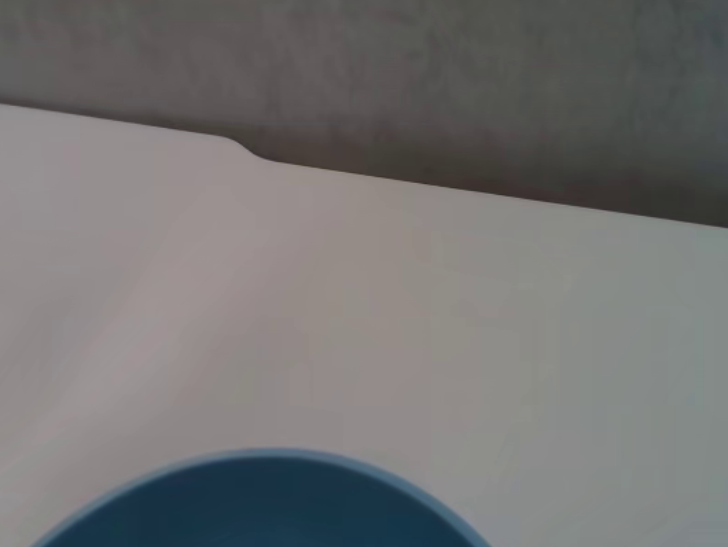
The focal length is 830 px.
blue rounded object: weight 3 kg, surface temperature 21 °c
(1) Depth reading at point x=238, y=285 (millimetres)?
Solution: That's 463 millimeters.
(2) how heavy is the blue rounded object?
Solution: the blue rounded object weighs 3 kg.
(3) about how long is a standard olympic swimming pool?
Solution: 50 metres
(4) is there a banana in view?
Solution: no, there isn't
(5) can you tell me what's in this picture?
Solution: a pale, smooth surface with a blue rounded object partly in view at the bottom and a mottled grey area beyond the surface's edge at the top.
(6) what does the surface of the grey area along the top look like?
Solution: it's mottled and uneven, with cloudy darker and lighter patches.
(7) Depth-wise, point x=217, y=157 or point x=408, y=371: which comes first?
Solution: Point x=408, y=371, by the look of it.
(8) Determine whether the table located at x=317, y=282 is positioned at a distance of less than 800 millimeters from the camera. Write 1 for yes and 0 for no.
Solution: 1
